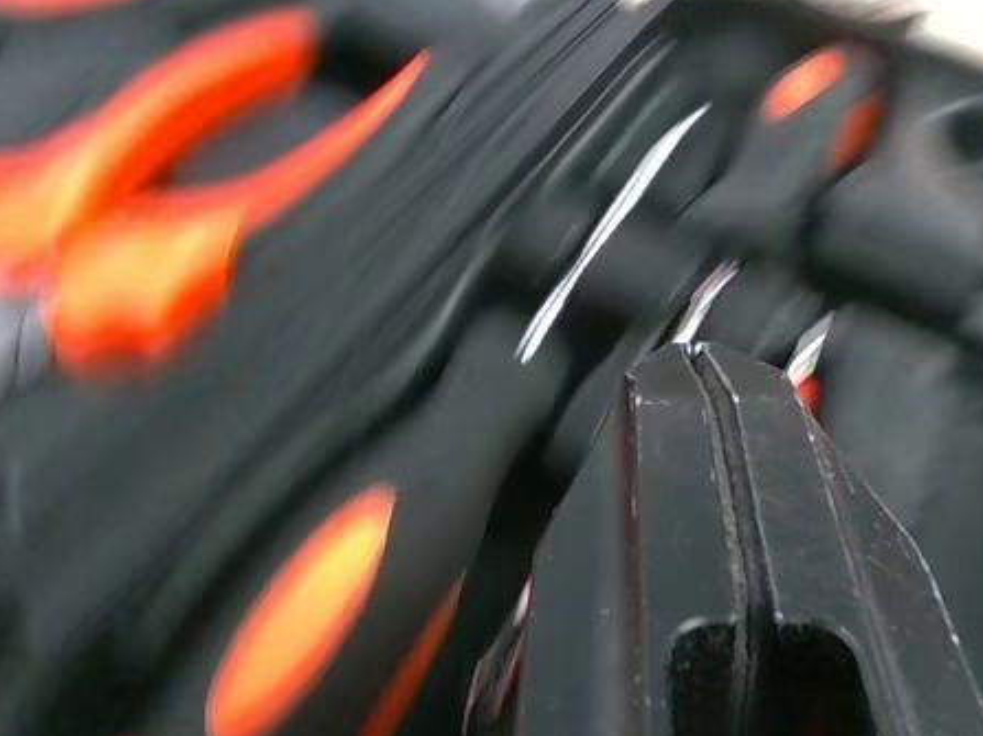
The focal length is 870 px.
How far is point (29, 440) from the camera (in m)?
0.108
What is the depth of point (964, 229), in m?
0.184
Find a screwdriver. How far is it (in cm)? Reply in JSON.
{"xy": [280, 710], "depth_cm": 9.4}
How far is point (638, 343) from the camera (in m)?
0.150
